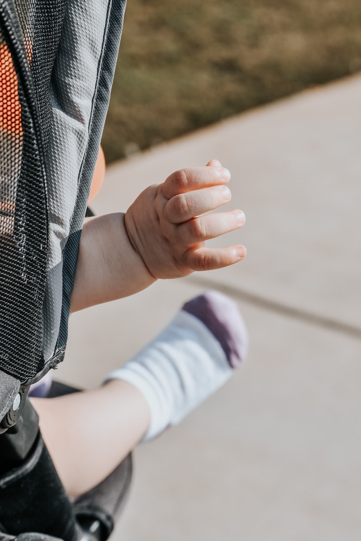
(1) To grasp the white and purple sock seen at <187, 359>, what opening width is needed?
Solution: 5.1 cm
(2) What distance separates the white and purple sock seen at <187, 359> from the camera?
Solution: 64.5 cm
